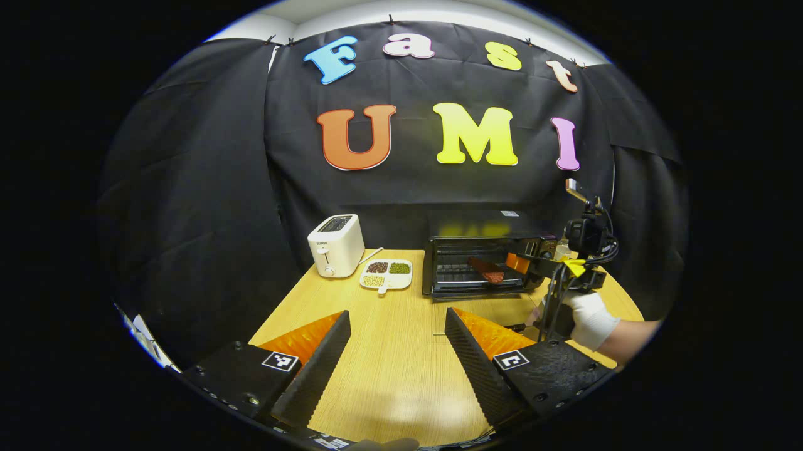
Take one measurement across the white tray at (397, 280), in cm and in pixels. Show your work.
Actual size ≈ 14.8 cm
Edge pixels: (360, 276), (411, 276)
Apparent size = 411 - 360 = 51 px
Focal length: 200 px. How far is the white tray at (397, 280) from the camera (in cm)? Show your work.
Depth = focal length * actual size / apparent size = 200 * 14.8 / 51 = 58.0 cm
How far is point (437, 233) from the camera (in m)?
0.438
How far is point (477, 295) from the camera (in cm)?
47.9
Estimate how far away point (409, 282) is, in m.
0.534
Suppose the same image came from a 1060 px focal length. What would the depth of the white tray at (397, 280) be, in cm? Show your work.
Depth = focal length * actual size / apparent size = 1060 * 14.8 / 51 = 307.6 cm
